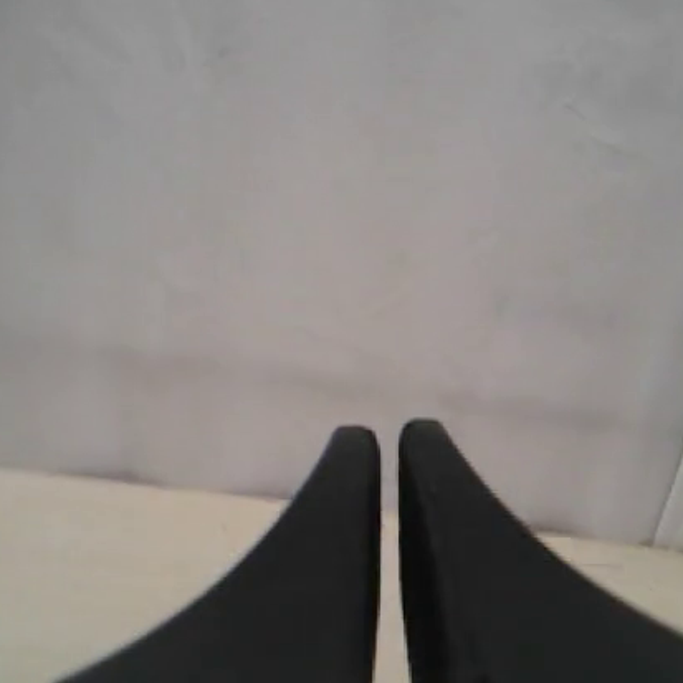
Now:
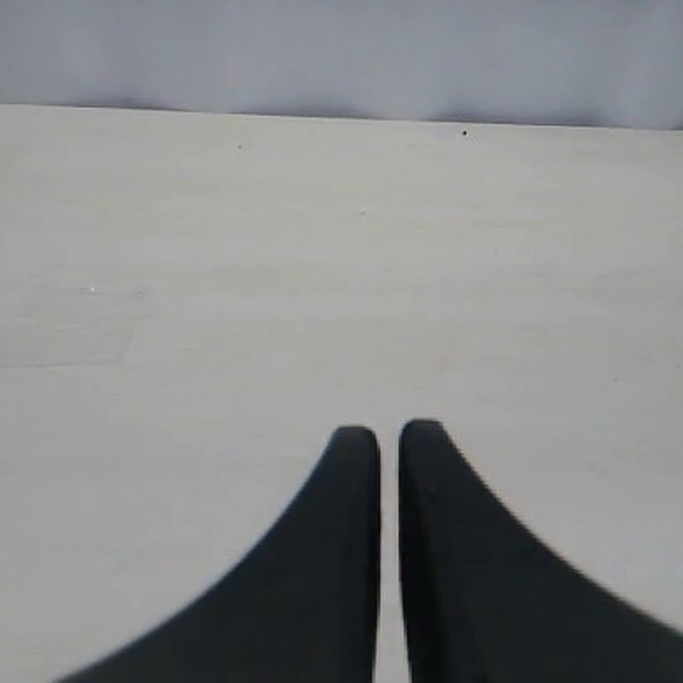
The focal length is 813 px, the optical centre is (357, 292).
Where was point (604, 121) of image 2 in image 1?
[573, 530]
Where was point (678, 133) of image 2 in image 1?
[644, 548]
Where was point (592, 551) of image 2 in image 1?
out of view
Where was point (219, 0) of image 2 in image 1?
[226, 392]
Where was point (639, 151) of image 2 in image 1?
[607, 565]
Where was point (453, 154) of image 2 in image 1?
hidden
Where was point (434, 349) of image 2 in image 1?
out of view
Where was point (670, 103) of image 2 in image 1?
[634, 519]
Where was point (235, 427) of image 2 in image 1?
out of view
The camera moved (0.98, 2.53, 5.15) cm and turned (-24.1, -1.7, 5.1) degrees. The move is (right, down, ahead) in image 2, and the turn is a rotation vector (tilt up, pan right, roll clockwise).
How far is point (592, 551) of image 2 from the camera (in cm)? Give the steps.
In image 1: out of view, so can't triangulate
Estimated depth ≈ 34.3 cm
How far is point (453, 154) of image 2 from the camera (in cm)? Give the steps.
In image 1: hidden, so can't triangulate
Estimated depth ≈ 66.4 cm
